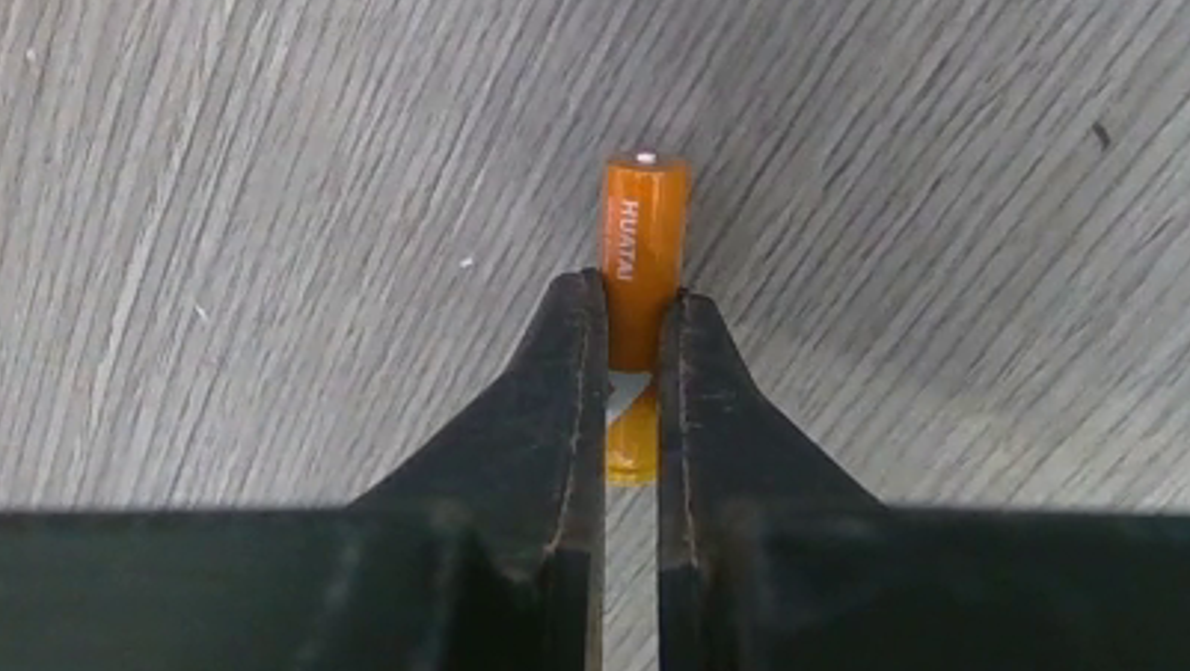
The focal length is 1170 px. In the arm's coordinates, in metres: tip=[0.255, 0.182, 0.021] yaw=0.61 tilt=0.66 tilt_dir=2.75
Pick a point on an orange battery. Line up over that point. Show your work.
Orange battery: pixel (645, 185)
Spot straight below the gripper: (638, 323)
Offset right in the image ≈ 0.003 m
Offset up in the image ≈ 0.020 m
Image right, in the arm's axes = (cos(yaw), sin(yaw)) = (cos(0.61), sin(0.61)) = (0.820, 0.573)
Image up, in the arm's axes = (-sin(yaw), cos(yaw)) = (-0.573, 0.820)
Move = offset right · image right + offset up · image up = 0.003 · (0.820, 0.573) + 0.020 · (-0.573, 0.820) = (-0.009, 0.018) m
Target = tip + move = (0.255, 0.182) + (-0.009, 0.018) = (0.246, 0.200) m
Distance to move = √((-0.009)² + 0.018²) = 0.02012 m
Lined up already (within 0.02 m)? 0.02012 ≥ 0.02, so no
